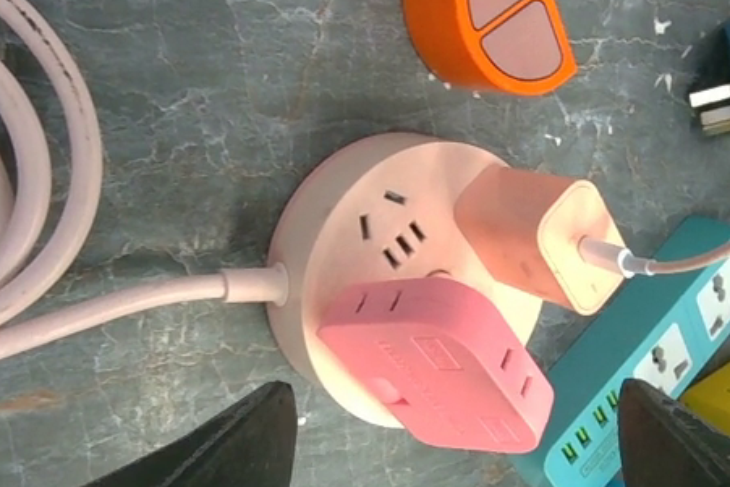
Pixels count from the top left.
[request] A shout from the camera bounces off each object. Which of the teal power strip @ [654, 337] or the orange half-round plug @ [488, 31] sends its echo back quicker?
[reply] the orange half-round plug
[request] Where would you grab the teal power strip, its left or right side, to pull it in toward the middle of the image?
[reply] left
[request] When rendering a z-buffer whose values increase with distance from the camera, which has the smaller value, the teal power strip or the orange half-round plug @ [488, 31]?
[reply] the orange half-round plug
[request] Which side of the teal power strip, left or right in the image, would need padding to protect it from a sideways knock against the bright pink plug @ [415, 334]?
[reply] left
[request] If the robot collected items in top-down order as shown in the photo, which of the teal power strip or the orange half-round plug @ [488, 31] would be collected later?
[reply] the teal power strip
